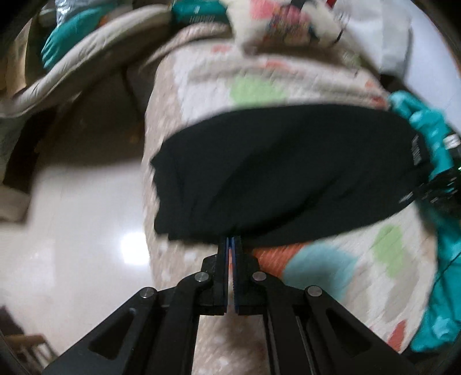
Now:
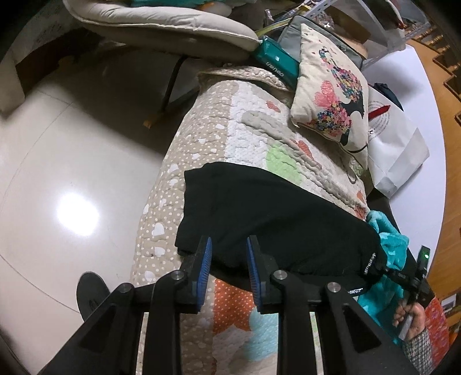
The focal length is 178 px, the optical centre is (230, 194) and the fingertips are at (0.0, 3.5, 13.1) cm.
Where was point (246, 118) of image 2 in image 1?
[193, 75]
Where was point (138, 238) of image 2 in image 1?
[148, 242]
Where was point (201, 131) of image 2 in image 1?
[158, 114]
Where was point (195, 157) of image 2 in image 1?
[160, 141]
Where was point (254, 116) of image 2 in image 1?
[201, 69]
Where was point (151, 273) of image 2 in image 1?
[165, 272]
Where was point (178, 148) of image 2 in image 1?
[148, 143]
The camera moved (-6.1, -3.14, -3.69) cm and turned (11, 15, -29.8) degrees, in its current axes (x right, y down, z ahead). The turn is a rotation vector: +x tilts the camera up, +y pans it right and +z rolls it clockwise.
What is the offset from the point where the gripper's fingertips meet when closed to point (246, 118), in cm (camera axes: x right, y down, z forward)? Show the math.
In image 1: (193, 75)
Lens distortion: too large to triangulate
Estimated depth ≈ 30.1 cm
Right of the camera ≈ 3.0 cm
Down from the camera ≈ -13.6 cm
From the fingertips = (right, down, depth) − fingertips = (3.0, -13.6, 30.1) − (0.0, 3.5, 13.1) = (3.0, -17.1, 17.0) cm
Between the fingers? no
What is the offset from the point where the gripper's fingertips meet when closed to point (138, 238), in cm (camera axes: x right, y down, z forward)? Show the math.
In image 1: (148, 242)
Lens distortion: large, but it has little effect on this depth
With the camera's turn undone = (148, 242) rotated by (-11, -15, 29.8) degrees = (49, 218)
Parallax in x = 49 − 138 = -89 px
Pixels from centre = 49 − 230 = -181 px
Depth = (focal length × move right − pixels from centre × move ahead) ÷ parallax = (178 × (-6.1) − (-181) × (-3.69)) ÷ (-89) = (-1085.8 − 667.89) ÷ (-89) = -1753.69 ÷ (-89) = 19.7 cm
Right of the camera ≈ -11.4 cm
Down from the camera ≈ 5.5 cm
From the fingertips = (right, down, depth) − fingertips = (-11.4, 5.5, 19.7) − (0.0, 3.5, 13.1) = (-11.4, 2.0, 6.6) cm
Between the fingers? no
